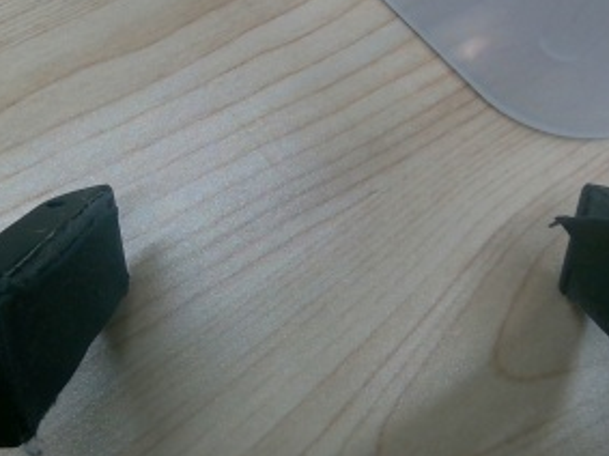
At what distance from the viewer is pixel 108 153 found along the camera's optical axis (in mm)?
108

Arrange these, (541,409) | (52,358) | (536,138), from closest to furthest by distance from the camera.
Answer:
(52,358) → (541,409) → (536,138)

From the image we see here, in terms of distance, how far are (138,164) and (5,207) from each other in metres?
0.030

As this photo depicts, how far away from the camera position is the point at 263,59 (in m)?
0.118

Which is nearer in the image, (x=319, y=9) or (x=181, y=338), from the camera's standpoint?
(x=181, y=338)

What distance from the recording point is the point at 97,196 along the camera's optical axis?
0.080m

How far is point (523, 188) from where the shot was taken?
4.16 inches

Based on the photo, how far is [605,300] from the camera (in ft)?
0.258

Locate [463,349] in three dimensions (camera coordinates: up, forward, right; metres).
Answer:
(-0.024, 0.093, 0.032)

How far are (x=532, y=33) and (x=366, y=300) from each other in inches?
3.36

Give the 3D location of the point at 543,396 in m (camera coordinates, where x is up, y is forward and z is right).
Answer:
(-0.033, 0.090, 0.046)

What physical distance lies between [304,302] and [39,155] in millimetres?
70

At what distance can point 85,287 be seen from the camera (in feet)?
0.240

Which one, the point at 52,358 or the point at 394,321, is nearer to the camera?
the point at 52,358

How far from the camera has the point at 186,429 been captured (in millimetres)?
88

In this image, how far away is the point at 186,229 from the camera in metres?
0.102

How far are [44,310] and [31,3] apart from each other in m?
0.102

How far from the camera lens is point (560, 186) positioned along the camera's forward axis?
0.347 ft

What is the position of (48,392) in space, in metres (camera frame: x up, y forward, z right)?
(-0.023, 0.065, -0.036)

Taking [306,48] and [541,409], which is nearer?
[541,409]

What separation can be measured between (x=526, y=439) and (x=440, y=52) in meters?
0.091

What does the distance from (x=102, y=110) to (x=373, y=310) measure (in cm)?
7.9

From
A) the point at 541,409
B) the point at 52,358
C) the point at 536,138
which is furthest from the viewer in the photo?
the point at 536,138
